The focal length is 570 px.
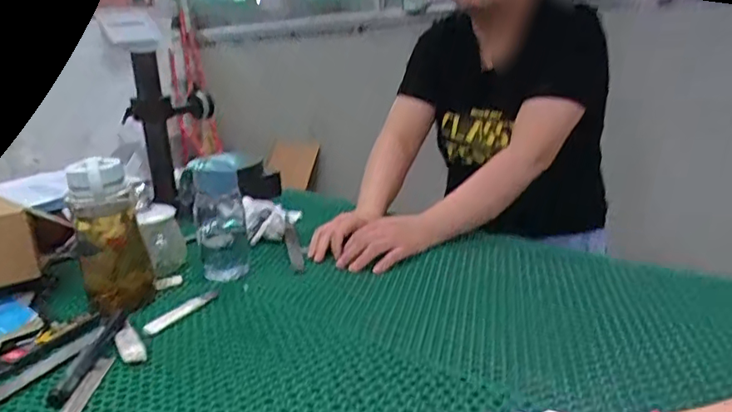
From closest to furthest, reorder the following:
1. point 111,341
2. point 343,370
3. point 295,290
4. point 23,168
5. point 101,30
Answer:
point 343,370 < point 111,341 < point 295,290 < point 23,168 < point 101,30

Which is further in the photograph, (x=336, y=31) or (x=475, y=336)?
(x=336, y=31)

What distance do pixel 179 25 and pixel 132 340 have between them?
2.197m

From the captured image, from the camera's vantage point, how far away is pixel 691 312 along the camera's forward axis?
61.2 cm

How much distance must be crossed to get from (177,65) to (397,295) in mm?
2246

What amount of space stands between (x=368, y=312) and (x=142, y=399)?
0.790ft

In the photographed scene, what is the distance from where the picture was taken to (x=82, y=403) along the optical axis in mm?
499

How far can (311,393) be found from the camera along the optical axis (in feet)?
1.623

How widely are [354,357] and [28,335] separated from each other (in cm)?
34.8

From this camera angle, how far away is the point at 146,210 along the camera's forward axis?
0.754 m

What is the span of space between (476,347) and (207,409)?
9.70 inches

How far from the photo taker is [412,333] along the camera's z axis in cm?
57.0

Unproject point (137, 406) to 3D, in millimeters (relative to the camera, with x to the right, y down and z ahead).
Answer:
(-197, 173, 488)

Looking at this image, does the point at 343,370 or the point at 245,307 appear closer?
the point at 343,370

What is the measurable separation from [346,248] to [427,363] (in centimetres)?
28.4

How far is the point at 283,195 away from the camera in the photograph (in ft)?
3.541

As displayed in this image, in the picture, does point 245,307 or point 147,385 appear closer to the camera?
point 147,385

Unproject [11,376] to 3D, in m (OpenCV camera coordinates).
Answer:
(-0.338, 0.163, 0.540)

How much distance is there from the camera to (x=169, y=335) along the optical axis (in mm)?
596

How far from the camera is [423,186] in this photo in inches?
44.69

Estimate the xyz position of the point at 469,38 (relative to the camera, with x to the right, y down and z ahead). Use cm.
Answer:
(15.6, -25.2, 85.3)

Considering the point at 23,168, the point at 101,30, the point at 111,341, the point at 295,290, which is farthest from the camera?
the point at 101,30

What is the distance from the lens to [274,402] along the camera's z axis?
485 millimetres
